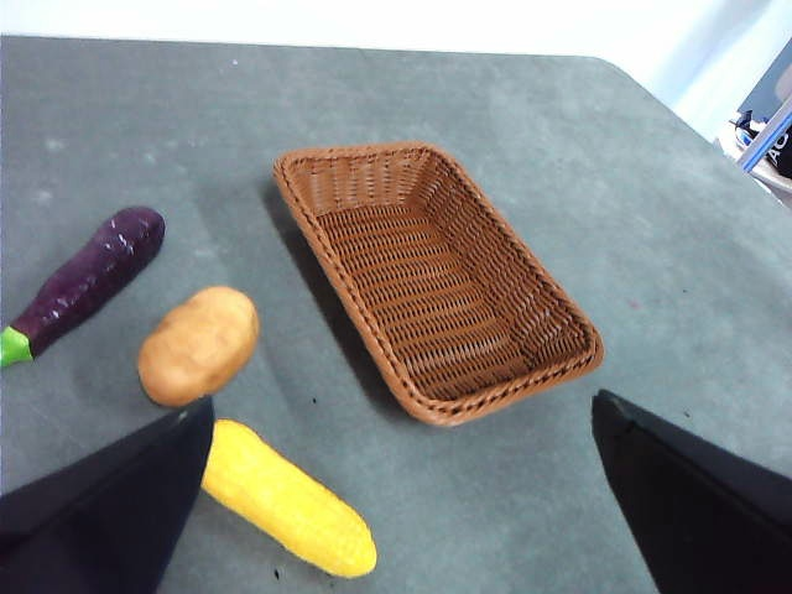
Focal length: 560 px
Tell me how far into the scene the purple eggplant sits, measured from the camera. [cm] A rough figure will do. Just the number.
40
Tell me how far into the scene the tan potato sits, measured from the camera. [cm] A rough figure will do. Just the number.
36
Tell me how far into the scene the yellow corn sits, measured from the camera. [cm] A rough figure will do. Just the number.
33
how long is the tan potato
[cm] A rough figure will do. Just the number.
9
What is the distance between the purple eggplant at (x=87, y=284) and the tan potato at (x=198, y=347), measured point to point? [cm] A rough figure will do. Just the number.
11
